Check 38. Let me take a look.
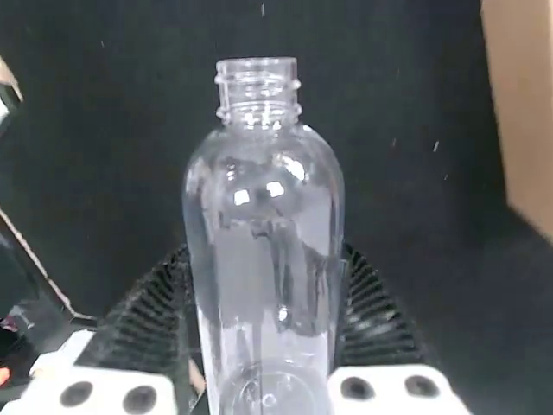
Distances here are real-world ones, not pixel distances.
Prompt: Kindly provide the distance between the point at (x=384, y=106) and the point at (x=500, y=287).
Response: 13.2 centimeters

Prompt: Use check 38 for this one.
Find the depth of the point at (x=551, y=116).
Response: 13.9 centimeters

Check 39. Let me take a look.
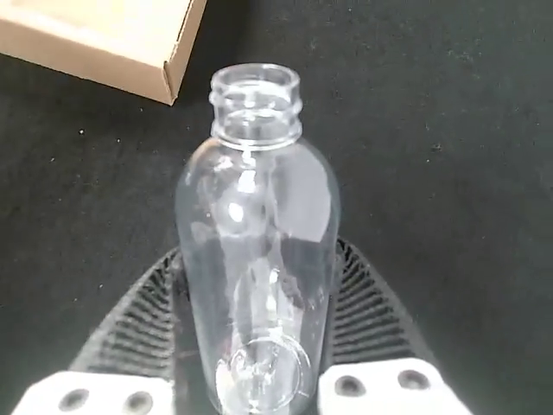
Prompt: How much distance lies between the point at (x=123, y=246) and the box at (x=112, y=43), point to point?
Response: 10.4 centimeters

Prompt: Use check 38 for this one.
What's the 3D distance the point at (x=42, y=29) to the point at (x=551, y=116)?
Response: 21.4 centimeters

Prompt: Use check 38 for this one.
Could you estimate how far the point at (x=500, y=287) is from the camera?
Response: 23.2 centimeters

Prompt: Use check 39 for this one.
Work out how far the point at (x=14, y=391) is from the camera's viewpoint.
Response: 20.5 centimeters

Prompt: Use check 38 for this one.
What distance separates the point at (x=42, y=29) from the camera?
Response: 18.0 centimeters

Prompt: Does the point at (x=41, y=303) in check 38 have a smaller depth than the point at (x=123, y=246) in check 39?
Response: no

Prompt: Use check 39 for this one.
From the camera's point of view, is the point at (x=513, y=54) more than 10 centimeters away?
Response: yes

